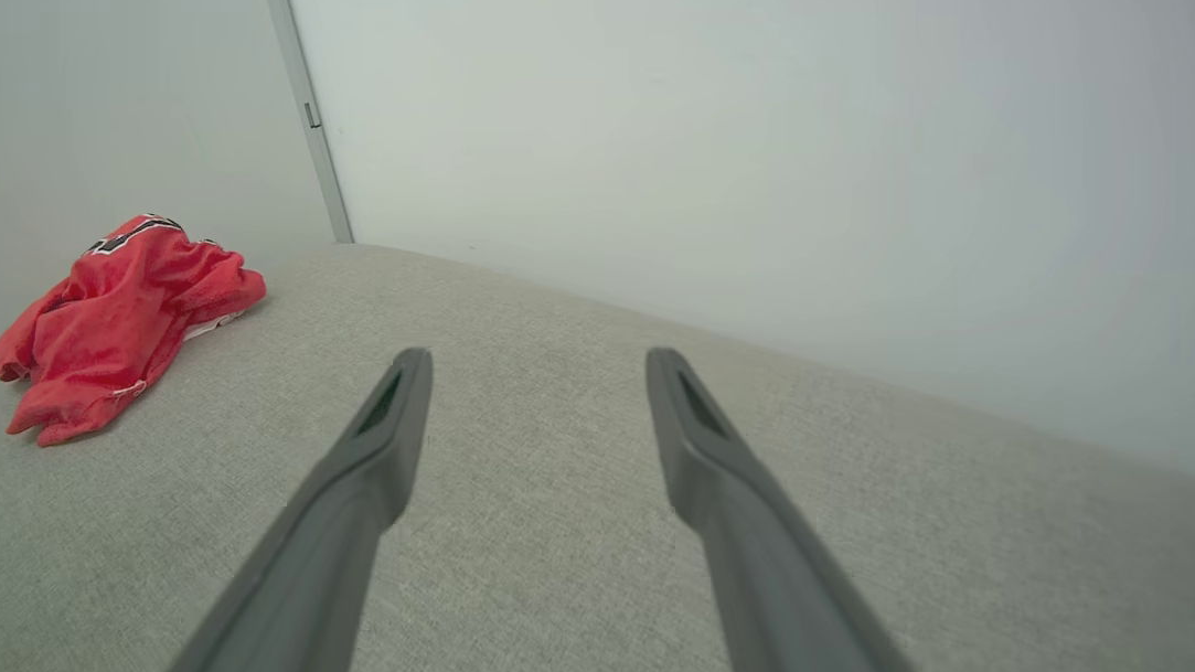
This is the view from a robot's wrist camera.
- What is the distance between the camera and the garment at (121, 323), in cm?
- 37.4 centimetres.
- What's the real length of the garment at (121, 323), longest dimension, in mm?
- 176 millimetres.
